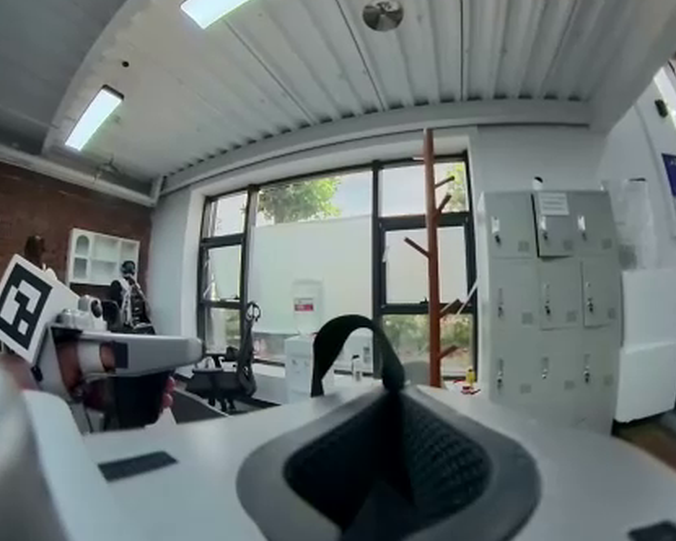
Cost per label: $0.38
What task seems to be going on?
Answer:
Someone seems to be using a hand-held gripper to handle a dark object with a strap on a white table.
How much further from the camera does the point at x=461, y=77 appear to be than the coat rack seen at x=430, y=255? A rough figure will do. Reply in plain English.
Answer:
Behind the coat rack seen at x=430, y=255, at a greater camera distance, sits the point at x=461, y=77, by 0.9 metres.
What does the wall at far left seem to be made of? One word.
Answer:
Brick
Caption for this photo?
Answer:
A wide-angle view of a bright room with large windows, grey lockers and a dark object with a strap in the foreground.
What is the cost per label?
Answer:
The cost per label is $0.38.
